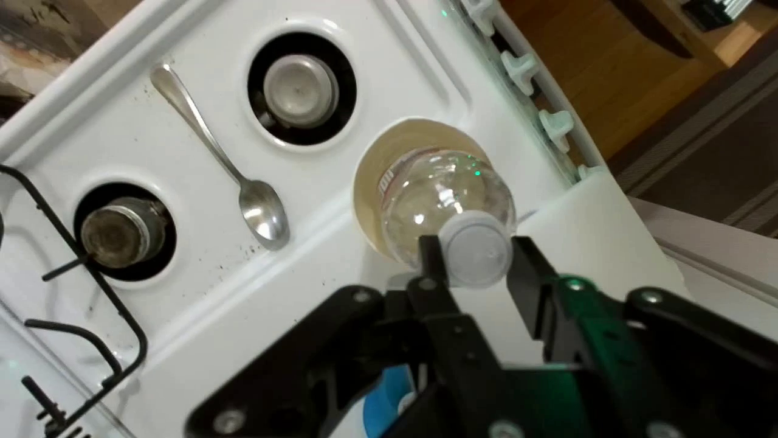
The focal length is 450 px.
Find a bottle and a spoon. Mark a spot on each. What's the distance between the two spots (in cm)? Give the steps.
Bottle: pixel (444, 193), depth ≈ 18.2 cm
Spoon: pixel (260, 204), depth ≈ 41.9 cm
Offset across the image ≈ 14.5 cm
Depth offset = 41.9 - 18.2 = 23.7 cm
Total distance = √(offset across the image² + depth offset²) = √(14.5² + 23.7²) = 27.8 cm
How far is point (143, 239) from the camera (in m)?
0.435
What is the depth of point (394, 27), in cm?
40.1
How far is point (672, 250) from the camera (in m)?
0.733
